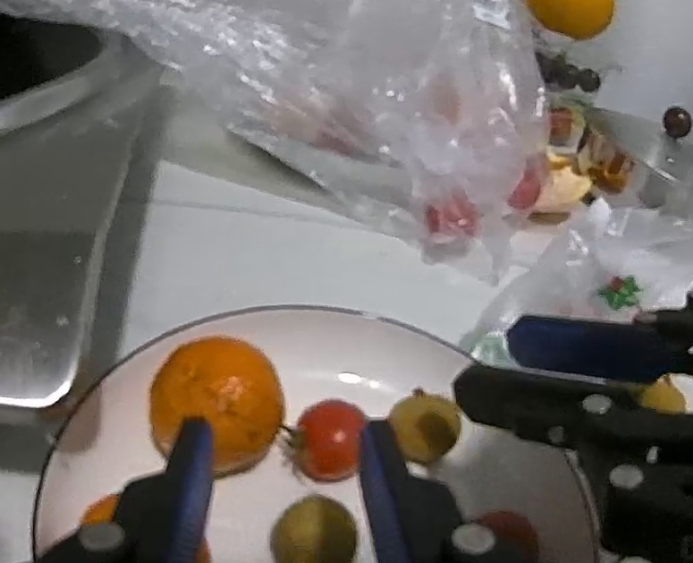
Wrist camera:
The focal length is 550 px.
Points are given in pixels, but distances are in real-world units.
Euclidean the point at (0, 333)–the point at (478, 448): 7 in
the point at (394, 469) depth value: 4 in
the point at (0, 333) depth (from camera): 5 in
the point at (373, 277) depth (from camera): 12 in
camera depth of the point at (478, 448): 8 in
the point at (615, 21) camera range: 25 in
